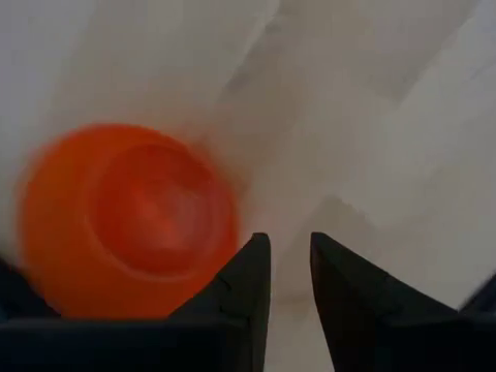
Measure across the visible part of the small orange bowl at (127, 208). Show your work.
Physical size ≈ 15.0 cm
Opposite edges: (20, 221), (237, 221)
Size in the image = 237 - 20 = 217 px
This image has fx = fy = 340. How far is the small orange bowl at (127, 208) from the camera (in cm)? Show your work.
Depth = focal length * physical size / size in the image = 340 * 15.0 / 217 = 23.5 cm
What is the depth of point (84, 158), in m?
0.214
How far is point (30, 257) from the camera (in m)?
0.236
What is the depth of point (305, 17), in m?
0.186
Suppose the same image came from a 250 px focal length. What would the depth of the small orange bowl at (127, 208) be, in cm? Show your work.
Depth = focal length * physical size / size in the image = 250 * 15.0 / 217 = 17.3 cm
